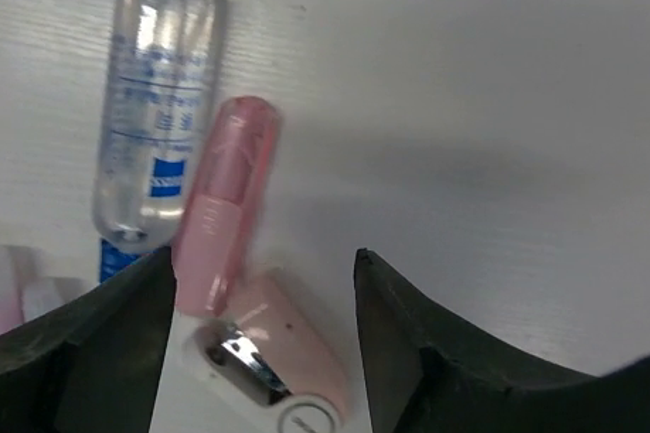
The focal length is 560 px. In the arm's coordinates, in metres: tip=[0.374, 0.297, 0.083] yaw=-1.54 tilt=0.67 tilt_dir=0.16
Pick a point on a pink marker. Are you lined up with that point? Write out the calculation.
Pink marker: at (230, 183)
Going straight down, the gripper lands at: (287, 208)
Error right in the image ~ -0.020 m
Error up in the image ~ 0.012 m
Image right, in the arm's axes = (cos(yaw), sin(yaw)) = (cos(-1.54), sin(-1.54)) = (0.031, -1.000)
Image up, in the arm's axes = (-sin(yaw), cos(yaw)) = (1.000, 0.031)
Move = error right * image right + error up * image up = -0.020 * (0.031, -1.000) + 0.012 * (1.000, 0.031) = (0.011, 0.020) m
New position = tip + move = (0.374, 0.297) + (0.011, 0.020) = (0.385, 0.317) m
Length of the move = sqrt(0.011**2 + 0.020**2) = 0.023 m
Lined up (within 0.02 m)? 0.023 >= 0.02, so no
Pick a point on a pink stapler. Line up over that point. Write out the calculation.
Pink stapler: at (261, 355)
Going straight down, the gripper lands at: (287, 208)
Error right in the image ~ -0.008 m
Error up in the image ~ -0.051 m
Image right, in the arm's axes = (cos(yaw), sin(yaw)) = (cos(-1.54), sin(-1.54)) = (0.031, -1.000)
Image up, in the arm's axes = (-sin(yaw), cos(yaw)) = (1.000, 0.031)
Move = error right * image right + error up * image up = -0.008 * (0.031, -1.000) + (-0.051) * (1.000, 0.031) = (-0.051, 0.006) m
New position = tip + move = (0.374, 0.297) + (-0.051, 0.006) = (0.323, 0.303) m
Length of the move = sqrt((-0.051)**2 + 0.006**2) = 0.051 m
Lined up already (within 0.02 m)? 0.051 >= 0.02, so no
